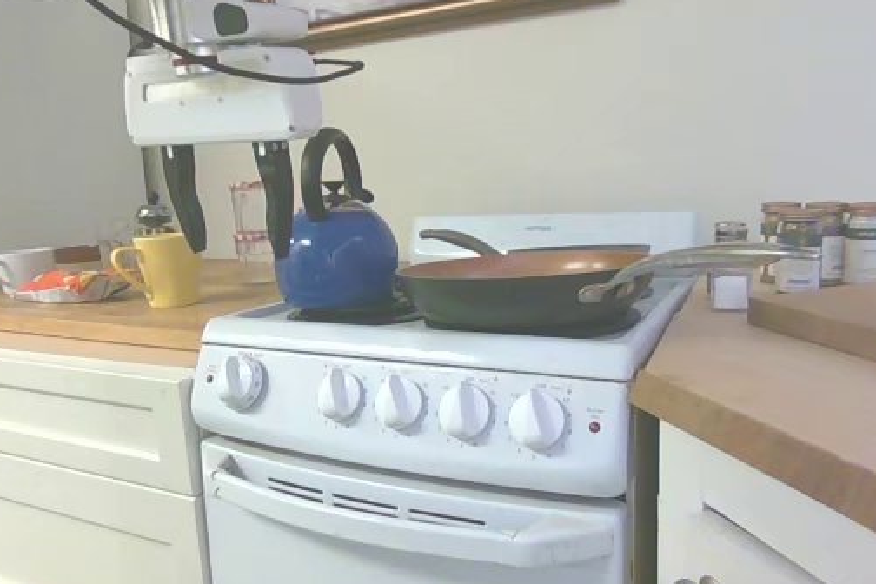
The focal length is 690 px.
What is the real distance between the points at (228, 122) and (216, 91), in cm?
2.7
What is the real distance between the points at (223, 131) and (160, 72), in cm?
8.3
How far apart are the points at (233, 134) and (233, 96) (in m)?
0.031
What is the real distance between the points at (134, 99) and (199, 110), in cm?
7.8
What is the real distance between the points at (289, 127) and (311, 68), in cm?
5.4
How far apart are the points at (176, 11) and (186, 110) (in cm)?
8.4
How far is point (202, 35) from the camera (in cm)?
53.5
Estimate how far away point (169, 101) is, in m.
0.596
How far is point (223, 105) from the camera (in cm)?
56.7
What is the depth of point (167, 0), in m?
0.536
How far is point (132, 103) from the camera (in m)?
0.617
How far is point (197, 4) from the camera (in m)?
0.530
